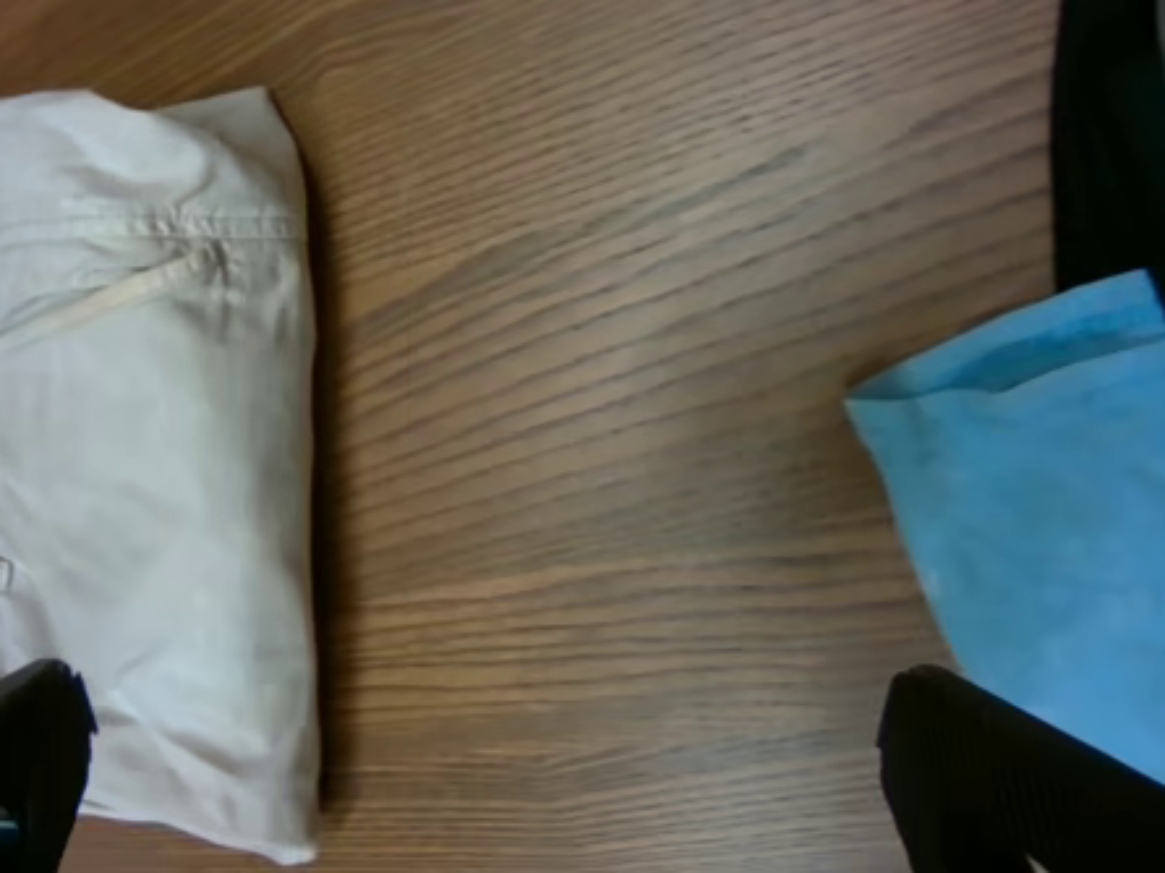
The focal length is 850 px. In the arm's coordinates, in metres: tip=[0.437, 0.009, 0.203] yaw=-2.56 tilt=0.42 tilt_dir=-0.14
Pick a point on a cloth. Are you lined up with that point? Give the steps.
Cloth: at (1022, 429)
Spot straight below the gripper: (680, 410)
Error right in the picture ≈ 0.100 m
Error up in the picture ≈ 0.003 m
Picture right, in the arm's axes = (cos(yaw), sin(yaw)) = (cos(-2.56), sin(-2.56)) = (-0.836, -0.549)
Picture up, in the arm's axes = (-sin(yaw), cos(yaw)) = (0.549, -0.836)
Move = error right × picture right + error up × picture up = 0.100 × (-0.836, -0.549) + 0.003 × (0.549, -0.836) = (-0.082, -0.057) m
Target = tip + move = (0.437, 0.009) + (-0.082, -0.057) = (0.355, -0.048) m
Length of the move = √((-0.082)² + (-0.057)²) = 0.100 m
Lined up (within 0.02 m)? 0.100 ≥ 0.02, so no
